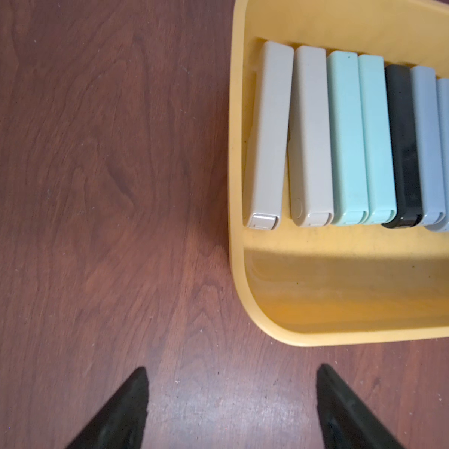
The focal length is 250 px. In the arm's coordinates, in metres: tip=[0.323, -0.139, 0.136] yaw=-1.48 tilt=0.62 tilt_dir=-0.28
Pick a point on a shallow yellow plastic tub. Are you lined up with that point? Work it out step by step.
Shallow yellow plastic tub: at (344, 284)
Spot straight below the gripper: (200, 305)
Gap right in the picture ≈ 0.130 m
Gap up in the picture ≈ 0.014 m
Picture right, in the arm's axes = (cos(yaw), sin(yaw)) = (cos(-1.48), sin(-1.48)) = (0.091, -0.996)
Picture up, in the arm's axes = (-sin(yaw), cos(yaw)) = (0.996, 0.091)
Move = gap right × picture right + gap up × picture up = 0.130 × (0.091, -0.996) + 0.014 × (0.996, 0.091) = (0.026, -0.128) m
Target = tip + move = (0.323, -0.139) + (0.026, -0.128) = (0.349, -0.267) m
Distance to move = √(0.026² + (-0.128)²) = 0.131 m
Lined up (within 0.02 m)? 0.131 ≥ 0.02, so no
